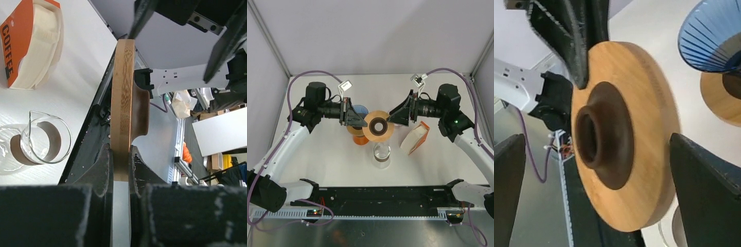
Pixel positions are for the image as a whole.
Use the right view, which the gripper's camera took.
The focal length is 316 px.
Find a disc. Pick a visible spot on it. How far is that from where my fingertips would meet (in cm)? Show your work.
Where the fingertips would meet: at (597, 139), depth: about 14.9 cm
Disc: at (640, 150), depth: about 15.8 cm
Ahead = object depth - fingertip depth = 15.8 - 14.9 = 0.9 cm
Right of the fingertips: about 2.2 cm
Down from the fingertips: about 0.7 cm
Distance = sqrt(ahead^2 + right^2 + down^2) = sqrt(0.9^2 + 2.2^2 + 0.7^2) = 2.5 cm
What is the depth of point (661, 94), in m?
0.145
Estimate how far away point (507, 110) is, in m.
0.909
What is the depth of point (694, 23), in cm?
31.4
